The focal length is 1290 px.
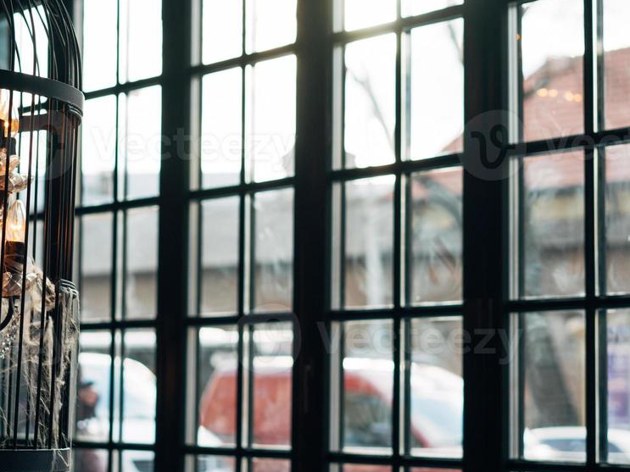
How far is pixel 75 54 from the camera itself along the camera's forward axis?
307 centimetres

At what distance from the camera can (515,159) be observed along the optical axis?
371 centimetres

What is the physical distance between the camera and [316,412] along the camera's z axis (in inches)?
167

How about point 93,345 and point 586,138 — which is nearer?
point 586,138

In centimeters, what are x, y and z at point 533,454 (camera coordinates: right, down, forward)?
(61, 61, 368)

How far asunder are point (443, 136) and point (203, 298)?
127 cm

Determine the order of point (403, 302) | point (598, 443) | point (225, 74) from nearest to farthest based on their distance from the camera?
point (598, 443)
point (403, 302)
point (225, 74)

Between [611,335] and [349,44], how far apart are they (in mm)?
1407

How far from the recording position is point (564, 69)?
11.9 ft

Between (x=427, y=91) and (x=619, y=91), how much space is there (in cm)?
73

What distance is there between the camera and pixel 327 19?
4.33m

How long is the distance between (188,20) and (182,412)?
4.82 ft

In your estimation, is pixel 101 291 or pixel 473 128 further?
pixel 101 291

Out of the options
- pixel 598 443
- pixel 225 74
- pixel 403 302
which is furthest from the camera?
pixel 225 74

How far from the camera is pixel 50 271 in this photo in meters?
3.33

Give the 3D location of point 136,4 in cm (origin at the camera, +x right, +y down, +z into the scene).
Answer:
(-72, -93, 517)

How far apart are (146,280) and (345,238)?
42.6 inches

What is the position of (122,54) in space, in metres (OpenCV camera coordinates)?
(-0.78, -0.73, 5.19)

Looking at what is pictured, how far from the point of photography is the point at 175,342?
482 centimetres

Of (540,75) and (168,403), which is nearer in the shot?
(540,75)

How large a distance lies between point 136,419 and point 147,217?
2.58ft

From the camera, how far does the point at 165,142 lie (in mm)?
4901

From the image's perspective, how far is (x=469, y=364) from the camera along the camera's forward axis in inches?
147
